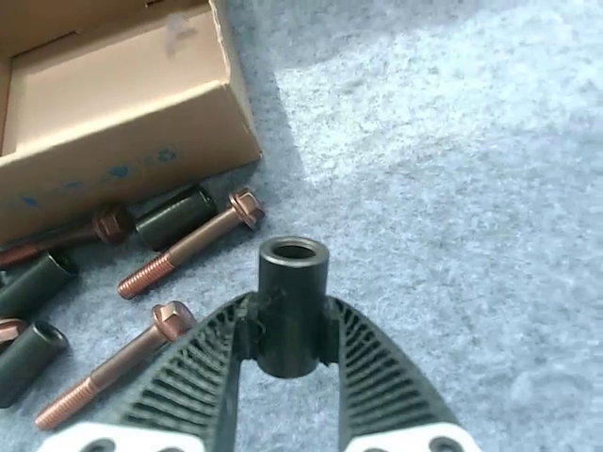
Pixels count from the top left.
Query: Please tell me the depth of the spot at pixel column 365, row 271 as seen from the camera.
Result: 17.9 cm.
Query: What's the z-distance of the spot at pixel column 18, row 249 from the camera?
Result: 20.9 cm.
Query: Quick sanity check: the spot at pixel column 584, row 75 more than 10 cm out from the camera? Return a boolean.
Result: True
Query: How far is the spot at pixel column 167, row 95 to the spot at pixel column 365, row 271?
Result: 15.4 cm.
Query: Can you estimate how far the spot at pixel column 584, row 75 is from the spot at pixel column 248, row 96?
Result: 16.3 cm.
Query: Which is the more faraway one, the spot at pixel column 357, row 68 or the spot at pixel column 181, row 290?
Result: The spot at pixel column 357, row 68.
